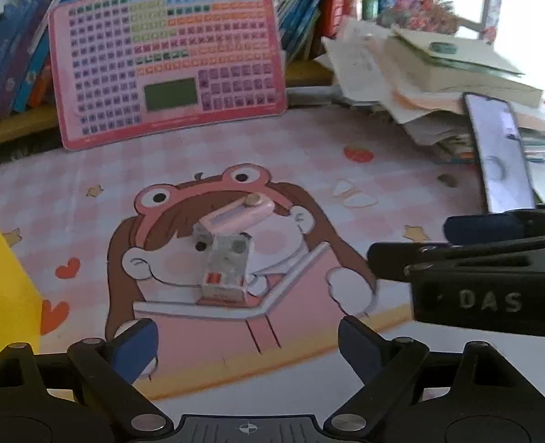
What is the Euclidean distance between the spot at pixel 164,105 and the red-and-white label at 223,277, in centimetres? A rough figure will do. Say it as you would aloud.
twenty-nine centimetres
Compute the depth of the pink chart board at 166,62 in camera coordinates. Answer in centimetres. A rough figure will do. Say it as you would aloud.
forty centimetres
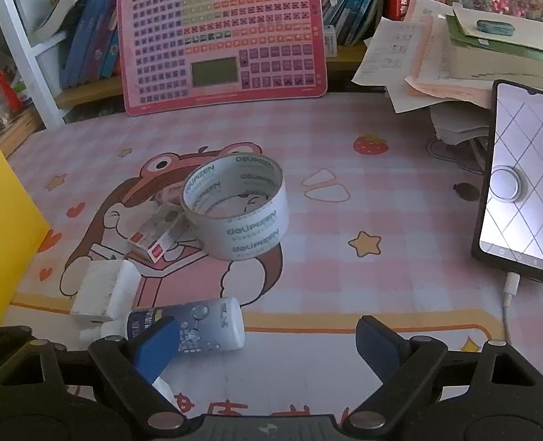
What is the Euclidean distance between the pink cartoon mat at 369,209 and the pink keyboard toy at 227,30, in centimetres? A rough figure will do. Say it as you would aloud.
thirty-three centimetres
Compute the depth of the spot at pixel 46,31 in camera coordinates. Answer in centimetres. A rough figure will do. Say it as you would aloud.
forty-six centimetres
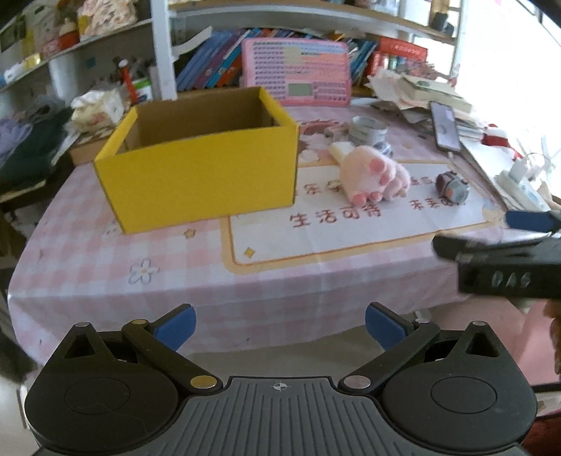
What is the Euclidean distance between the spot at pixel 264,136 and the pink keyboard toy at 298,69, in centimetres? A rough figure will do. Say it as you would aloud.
fifty-three centimetres
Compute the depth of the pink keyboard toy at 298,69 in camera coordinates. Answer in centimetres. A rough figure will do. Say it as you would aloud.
sixty-three centimetres
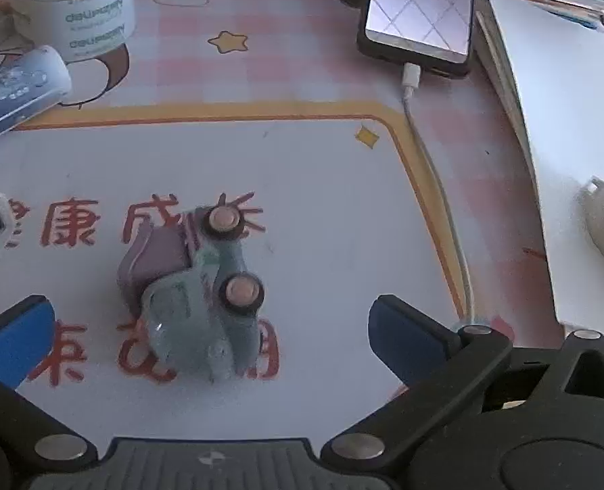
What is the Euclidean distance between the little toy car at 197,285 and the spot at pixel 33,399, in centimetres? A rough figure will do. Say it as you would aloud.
eight centimetres
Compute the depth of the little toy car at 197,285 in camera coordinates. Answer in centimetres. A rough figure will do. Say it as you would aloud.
sixteen centimetres
